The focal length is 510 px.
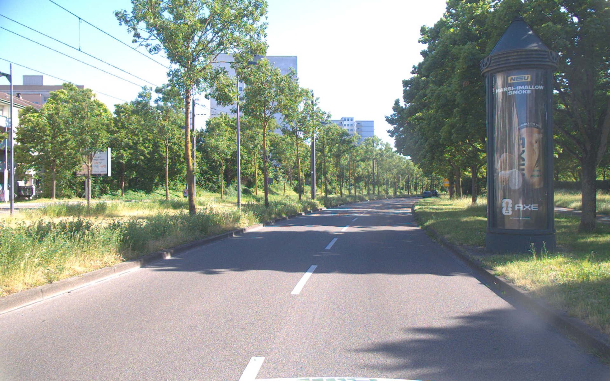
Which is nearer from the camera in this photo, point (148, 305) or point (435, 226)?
point (148, 305)

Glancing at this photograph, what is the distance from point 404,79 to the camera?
2821cm

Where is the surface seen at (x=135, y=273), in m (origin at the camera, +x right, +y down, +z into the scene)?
(-3.15, 1.49, 9.24)

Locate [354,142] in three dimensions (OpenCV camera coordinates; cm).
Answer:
(568, -549, 6574)

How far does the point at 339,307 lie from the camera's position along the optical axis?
22.5ft

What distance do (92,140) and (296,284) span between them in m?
21.9

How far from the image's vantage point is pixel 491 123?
11.9 m

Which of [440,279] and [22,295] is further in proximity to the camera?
[440,279]

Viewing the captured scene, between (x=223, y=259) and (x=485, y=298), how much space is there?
5.89 m

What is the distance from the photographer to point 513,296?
7795 millimetres

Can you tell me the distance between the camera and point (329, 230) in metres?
18.9

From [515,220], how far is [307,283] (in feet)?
18.5

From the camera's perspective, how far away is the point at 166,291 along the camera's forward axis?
767 cm

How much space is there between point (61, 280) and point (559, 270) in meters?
7.69

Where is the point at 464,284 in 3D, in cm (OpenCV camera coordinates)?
(263, 157, 871)

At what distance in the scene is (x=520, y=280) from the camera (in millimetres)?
7940

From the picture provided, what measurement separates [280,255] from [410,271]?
331 centimetres

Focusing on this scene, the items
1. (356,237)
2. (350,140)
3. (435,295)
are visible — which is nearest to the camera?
(435,295)

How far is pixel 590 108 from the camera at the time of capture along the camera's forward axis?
51.6ft

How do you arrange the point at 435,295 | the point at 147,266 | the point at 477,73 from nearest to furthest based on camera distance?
the point at 435,295, the point at 147,266, the point at 477,73

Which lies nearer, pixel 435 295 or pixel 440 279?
pixel 435 295

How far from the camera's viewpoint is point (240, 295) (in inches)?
296

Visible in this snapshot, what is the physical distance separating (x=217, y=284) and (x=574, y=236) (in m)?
10.3
